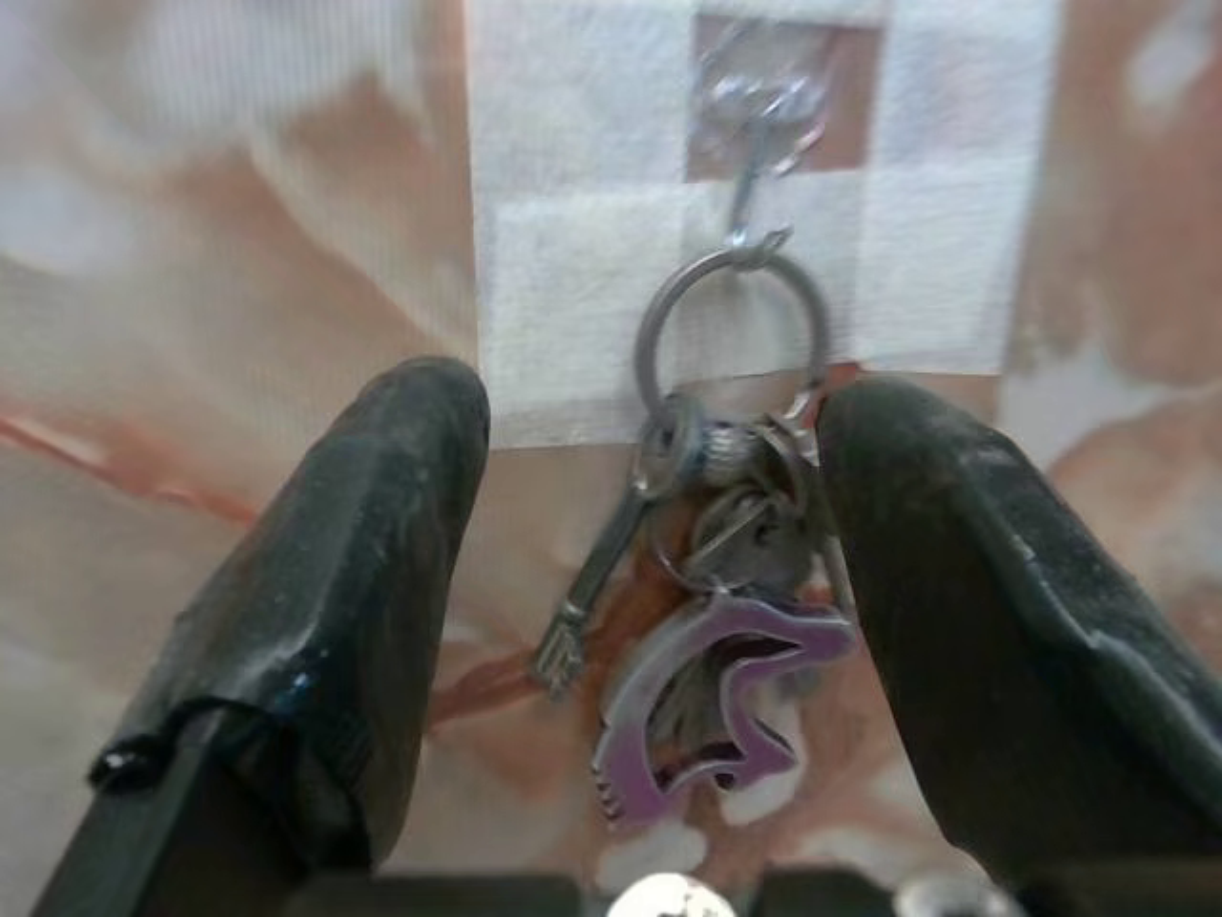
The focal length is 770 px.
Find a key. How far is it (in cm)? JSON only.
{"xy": [669, 453], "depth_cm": 12.9}
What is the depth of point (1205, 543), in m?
0.178
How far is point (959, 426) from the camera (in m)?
0.076
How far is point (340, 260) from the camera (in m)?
0.113
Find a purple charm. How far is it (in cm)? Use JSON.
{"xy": [799, 635], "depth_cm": 13.6}
